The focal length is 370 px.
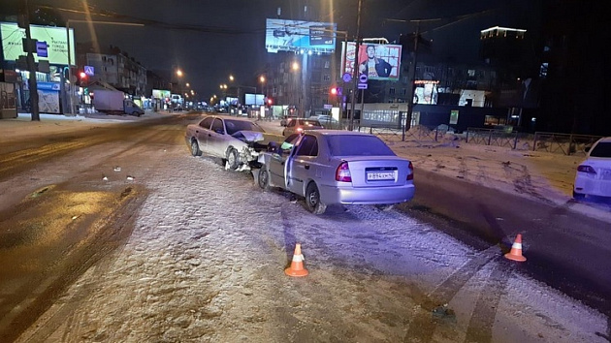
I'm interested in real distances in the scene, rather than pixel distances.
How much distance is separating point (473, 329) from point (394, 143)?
72.4 feet

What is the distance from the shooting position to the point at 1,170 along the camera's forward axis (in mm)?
9758

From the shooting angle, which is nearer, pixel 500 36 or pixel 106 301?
pixel 106 301

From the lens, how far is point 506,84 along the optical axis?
5881 centimetres

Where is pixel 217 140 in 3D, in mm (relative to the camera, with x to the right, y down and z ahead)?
(-2895, -1008, 12094)

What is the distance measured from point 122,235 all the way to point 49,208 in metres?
2.31

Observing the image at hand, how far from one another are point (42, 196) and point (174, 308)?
5.67m

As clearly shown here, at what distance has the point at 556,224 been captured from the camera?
7086mm

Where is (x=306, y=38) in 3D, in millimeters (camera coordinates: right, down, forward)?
(208, -19048, 52375)

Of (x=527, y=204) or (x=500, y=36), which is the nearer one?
(x=527, y=204)

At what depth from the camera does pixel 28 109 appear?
146ft

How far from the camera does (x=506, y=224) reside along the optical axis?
6.93 metres

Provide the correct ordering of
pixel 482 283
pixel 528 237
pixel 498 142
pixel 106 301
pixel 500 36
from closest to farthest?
pixel 106 301 < pixel 482 283 < pixel 528 237 < pixel 498 142 < pixel 500 36

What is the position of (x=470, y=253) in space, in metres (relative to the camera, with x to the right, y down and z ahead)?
(2.37, 1.18, 5.26)

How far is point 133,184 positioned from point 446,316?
24.8 feet

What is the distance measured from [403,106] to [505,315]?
46492 millimetres

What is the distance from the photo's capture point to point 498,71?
70188 millimetres

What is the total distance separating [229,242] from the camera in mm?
5160

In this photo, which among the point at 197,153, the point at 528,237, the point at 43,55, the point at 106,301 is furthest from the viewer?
the point at 43,55

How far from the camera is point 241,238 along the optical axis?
17.5 ft

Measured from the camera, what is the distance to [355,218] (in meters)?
6.79

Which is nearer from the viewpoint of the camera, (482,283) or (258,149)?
(482,283)

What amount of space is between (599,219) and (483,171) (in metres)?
6.16
